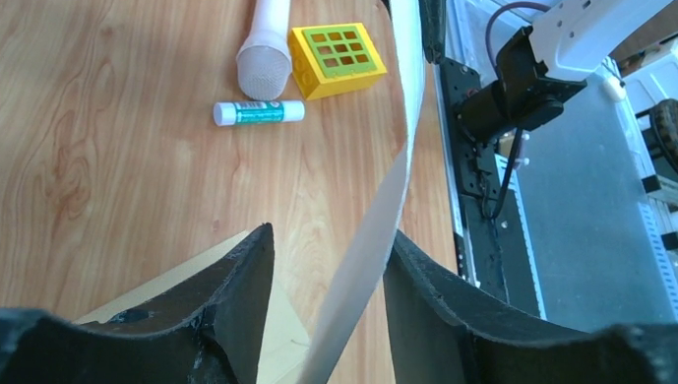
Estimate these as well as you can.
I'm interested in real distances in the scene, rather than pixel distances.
Quick check: how far is the point at 118,283 from the point at 358,99? Answer in a sentence.
A straight line from the point at 118,283 to the point at 358,99 would be 0.300 m long.

I want the one farther from the camera, the point at 361,340 or the point at 358,99. Answer in a sentence.
As for the point at 361,340 and the point at 358,99, the farther away is the point at 358,99.

Looking at this photo, what's the depth of the point at 564,265? Answer in a sentence.
Measured from the camera, the point at 564,265 is 0.562 m away.

Please determine how far apart the point at 361,340 and the point at 464,345 are. Answer in a sentence.
The estimated distance from the point at 464,345 to the point at 361,340 is 0.322 m.

Give the depth of the point at 665,96 relative to the camera. Answer in a sentence.
The camera is separated from the point at 665,96 by 2.786 m.

